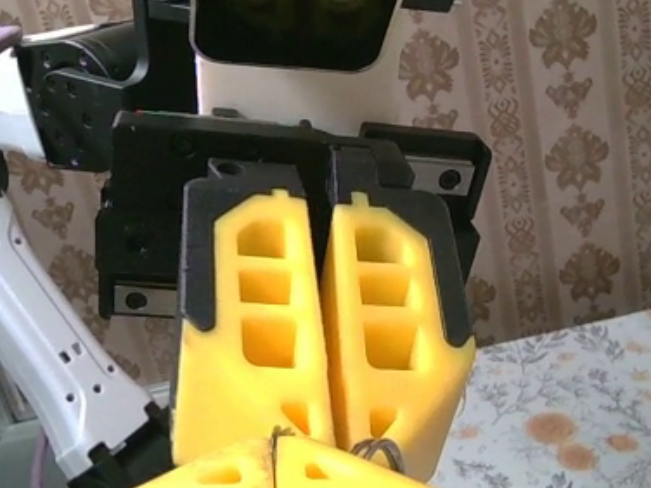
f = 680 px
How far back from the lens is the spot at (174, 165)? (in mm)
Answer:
156mm
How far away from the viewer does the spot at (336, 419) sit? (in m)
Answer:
0.119m
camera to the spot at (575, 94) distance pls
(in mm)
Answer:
723mm
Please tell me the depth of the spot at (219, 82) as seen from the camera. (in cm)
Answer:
16.3cm
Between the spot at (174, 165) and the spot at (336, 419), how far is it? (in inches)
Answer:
2.8in
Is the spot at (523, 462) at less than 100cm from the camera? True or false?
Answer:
true
